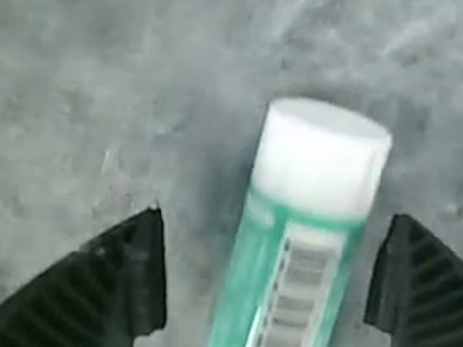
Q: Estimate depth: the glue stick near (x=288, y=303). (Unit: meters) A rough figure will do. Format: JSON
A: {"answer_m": 0.13}
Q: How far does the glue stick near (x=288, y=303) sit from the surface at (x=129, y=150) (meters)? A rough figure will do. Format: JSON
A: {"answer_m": 0.04}
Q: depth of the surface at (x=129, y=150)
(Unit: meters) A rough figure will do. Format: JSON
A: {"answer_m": 0.13}
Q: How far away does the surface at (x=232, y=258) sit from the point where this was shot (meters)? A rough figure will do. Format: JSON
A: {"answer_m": 0.13}
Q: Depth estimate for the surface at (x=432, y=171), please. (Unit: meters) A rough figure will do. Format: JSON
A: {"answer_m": 0.13}
